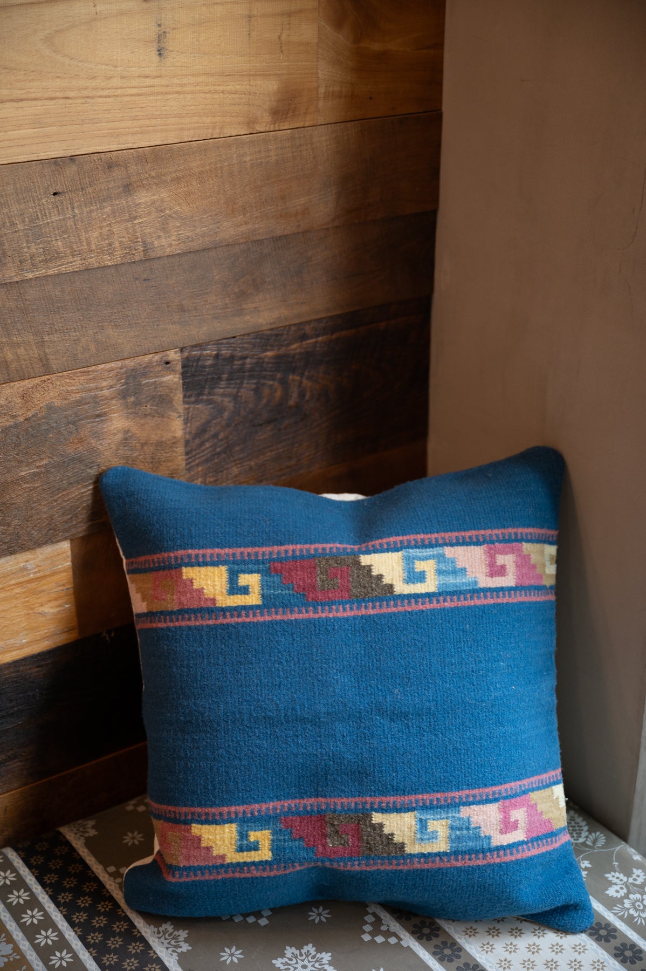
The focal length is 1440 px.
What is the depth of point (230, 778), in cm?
127.8
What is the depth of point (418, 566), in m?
1.307
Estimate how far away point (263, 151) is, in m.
1.373
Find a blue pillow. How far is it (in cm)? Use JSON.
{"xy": [349, 696], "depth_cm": 127.9}
